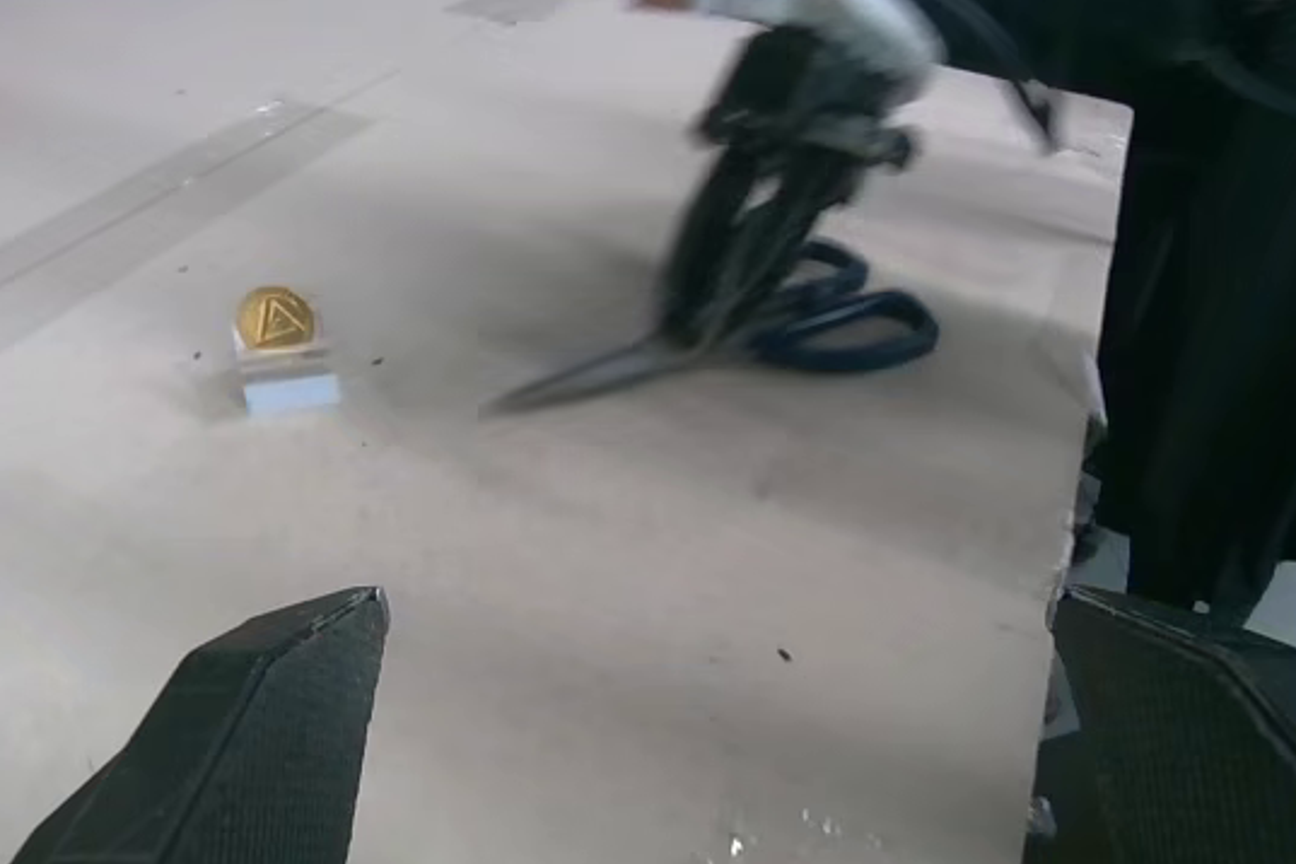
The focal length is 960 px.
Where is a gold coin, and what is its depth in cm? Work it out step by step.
Position in the image: (276, 319)
Endpoints: (237, 318), (314, 318)
Size in pixels = 314 - 237 = 77 px
Actual size ≈ 2.3 cm
Distance from the camera = focal length * actual size / size in pixels = 960 * 2.3 / 77 = 28.7 cm
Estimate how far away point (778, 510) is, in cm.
29.0
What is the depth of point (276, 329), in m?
0.297
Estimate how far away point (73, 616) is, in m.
0.240
